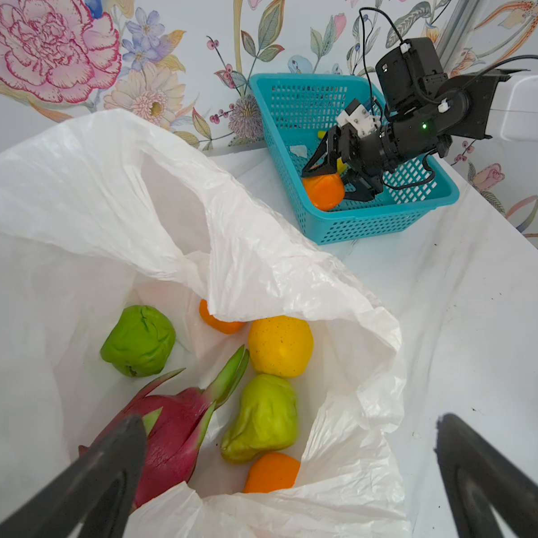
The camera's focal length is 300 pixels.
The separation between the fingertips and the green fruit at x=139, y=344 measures 264 millimeters.
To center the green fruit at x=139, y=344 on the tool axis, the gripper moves 152 millimeters left and 120 millimeters down.
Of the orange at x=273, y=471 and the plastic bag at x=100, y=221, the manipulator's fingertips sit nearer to the plastic bag.
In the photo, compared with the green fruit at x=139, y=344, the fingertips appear lower.
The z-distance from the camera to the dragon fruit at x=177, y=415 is 274 millimeters.
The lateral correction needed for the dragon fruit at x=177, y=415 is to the left.
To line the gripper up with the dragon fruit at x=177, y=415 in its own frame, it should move 101 millimeters left and 152 millimeters down.
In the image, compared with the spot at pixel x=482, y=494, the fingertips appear higher.
